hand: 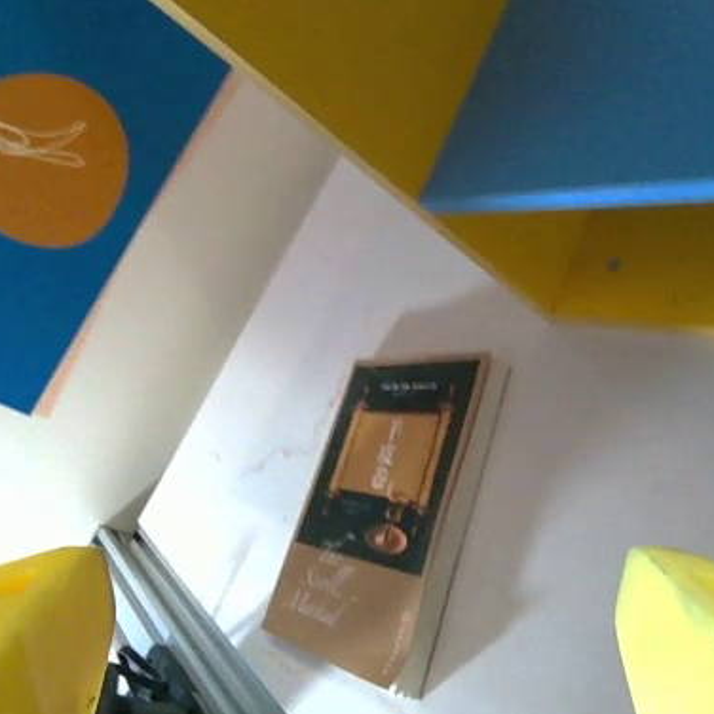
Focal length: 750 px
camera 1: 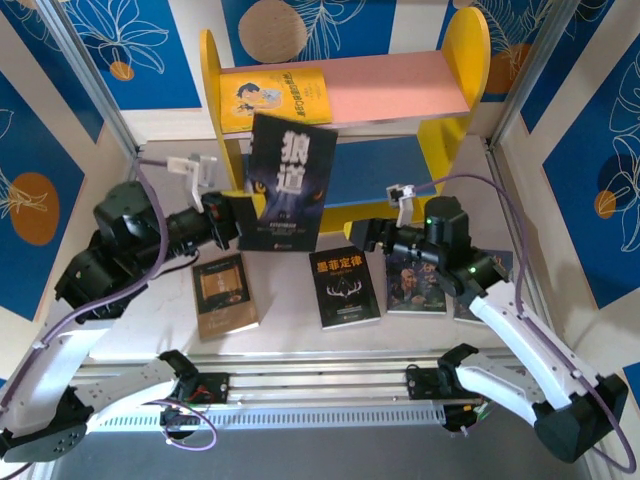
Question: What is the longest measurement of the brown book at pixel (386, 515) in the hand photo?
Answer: About 205 mm

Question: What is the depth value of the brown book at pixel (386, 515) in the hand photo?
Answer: About 480 mm

